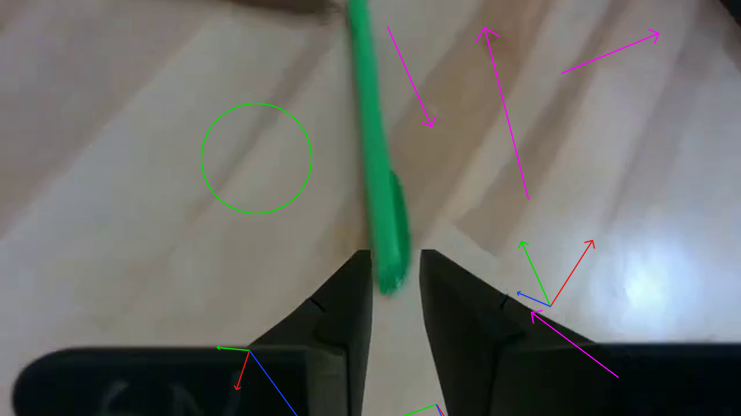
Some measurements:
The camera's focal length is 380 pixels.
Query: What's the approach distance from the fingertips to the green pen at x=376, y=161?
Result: 70 mm
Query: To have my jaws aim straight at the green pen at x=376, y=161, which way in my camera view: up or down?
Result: Up
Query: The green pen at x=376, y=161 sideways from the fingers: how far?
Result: Left: 7 mm
